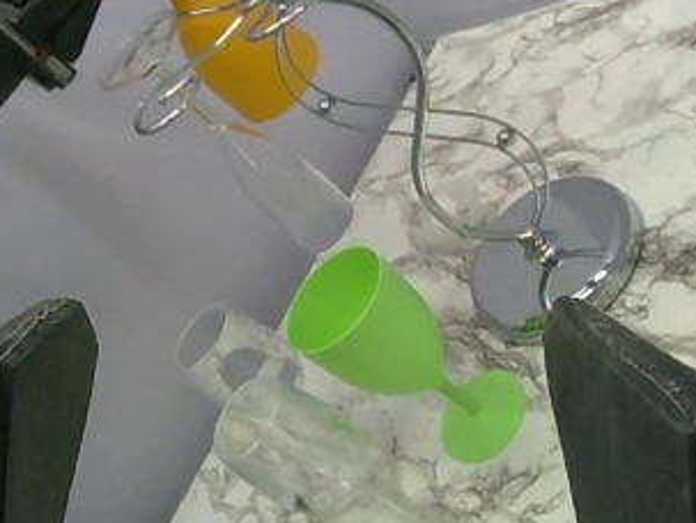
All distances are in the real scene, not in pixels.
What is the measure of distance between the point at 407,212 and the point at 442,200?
0.04 m

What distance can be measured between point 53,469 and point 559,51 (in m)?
0.82

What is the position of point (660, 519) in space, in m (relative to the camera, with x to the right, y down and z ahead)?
(0.033, 0.027, 0.096)

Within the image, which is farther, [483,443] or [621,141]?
[621,141]

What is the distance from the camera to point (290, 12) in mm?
554

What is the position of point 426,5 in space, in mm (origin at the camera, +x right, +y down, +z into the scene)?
(92, -304, 1051)

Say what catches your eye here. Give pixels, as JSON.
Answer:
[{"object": "orange glass", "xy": [242, 49]}]

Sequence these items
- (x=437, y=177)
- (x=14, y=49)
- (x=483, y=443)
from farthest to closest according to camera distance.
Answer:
1. (x=437, y=177)
2. (x=483, y=443)
3. (x=14, y=49)

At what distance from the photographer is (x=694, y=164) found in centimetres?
66.5

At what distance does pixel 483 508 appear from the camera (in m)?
0.62

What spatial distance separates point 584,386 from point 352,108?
95.7 cm

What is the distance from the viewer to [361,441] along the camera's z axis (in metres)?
0.66

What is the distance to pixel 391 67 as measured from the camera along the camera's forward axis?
109.9 cm

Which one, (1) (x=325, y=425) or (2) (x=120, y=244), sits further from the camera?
(2) (x=120, y=244)

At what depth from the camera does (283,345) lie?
2.253ft

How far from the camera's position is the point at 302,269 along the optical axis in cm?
101.3

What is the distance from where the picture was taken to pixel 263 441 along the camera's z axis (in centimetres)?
56.7

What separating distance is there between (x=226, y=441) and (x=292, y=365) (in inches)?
4.70
